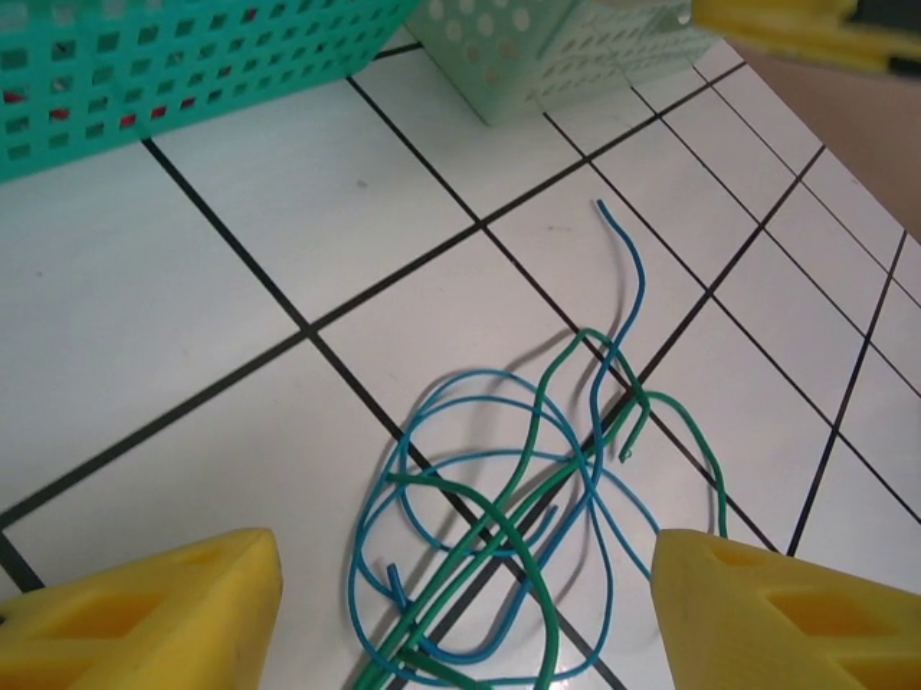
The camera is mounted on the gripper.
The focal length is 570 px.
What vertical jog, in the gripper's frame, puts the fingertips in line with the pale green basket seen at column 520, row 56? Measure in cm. 7.7 cm up
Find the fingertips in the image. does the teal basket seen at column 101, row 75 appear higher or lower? Higher
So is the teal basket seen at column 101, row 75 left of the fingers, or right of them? Left
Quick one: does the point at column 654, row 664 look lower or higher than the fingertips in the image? Lower
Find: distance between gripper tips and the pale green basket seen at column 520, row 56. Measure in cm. 23.2 cm
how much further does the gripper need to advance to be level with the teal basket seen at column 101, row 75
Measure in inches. 3.8 in
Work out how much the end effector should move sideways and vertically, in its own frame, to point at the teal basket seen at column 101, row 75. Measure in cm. 9.6 cm left, 7.1 cm up
